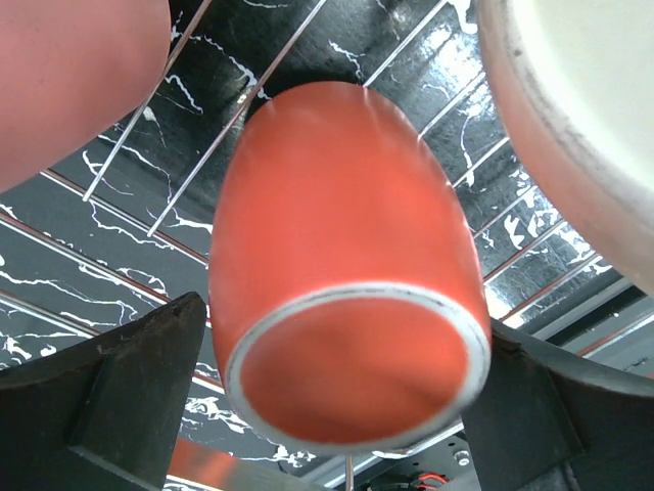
The mug has a width of 6 cm.
The estimated depth of the pink dish from the camera is 8 cm.
